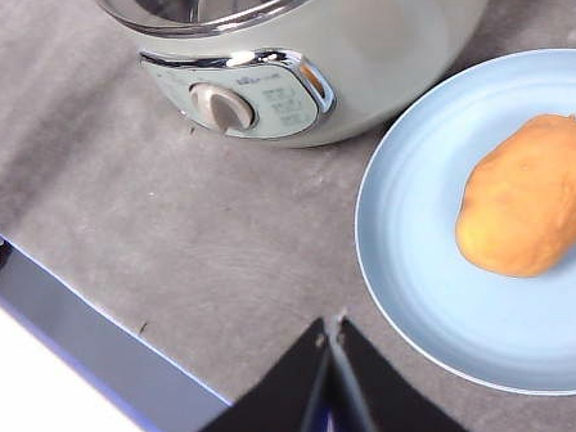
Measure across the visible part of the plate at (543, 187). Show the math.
Actual span ≈ 19.9 cm
Endpoints: (543, 49), (543, 395)
Span in the image = 395 - 49 = 346 px
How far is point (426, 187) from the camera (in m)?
0.361
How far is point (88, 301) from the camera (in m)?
0.432
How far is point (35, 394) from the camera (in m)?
0.414
